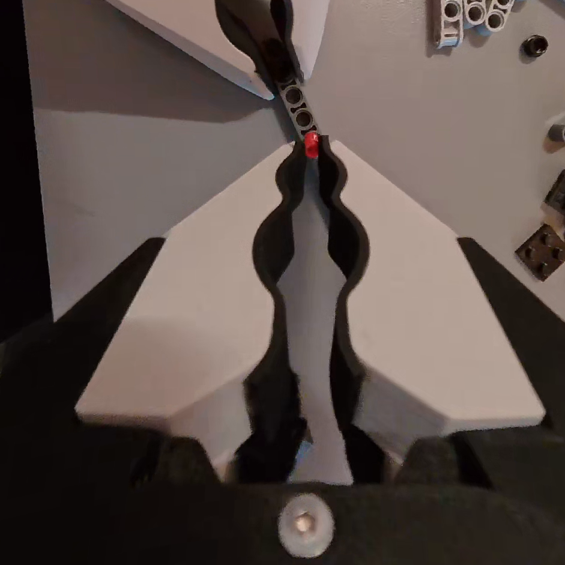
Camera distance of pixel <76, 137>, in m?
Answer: Pixel <76, 137> has a depth from the camera of 0.155 metres.
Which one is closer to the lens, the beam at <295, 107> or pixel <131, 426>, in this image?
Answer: Weighing the beam at <295, 107> against pixel <131, 426> for camera distance, the nearer is pixel <131, 426>.
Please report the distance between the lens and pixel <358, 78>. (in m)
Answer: The range from the camera to pixel <358, 78> is 0.156 metres.
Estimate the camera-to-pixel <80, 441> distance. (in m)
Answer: The z-distance from the camera to pixel <80, 441> is 0.067 metres.
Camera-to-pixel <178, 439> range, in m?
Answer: The distance from the camera to pixel <178, 439> is 0.066 metres.
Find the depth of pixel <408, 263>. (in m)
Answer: The camera sees pixel <408, 263> at a depth of 0.088 metres.
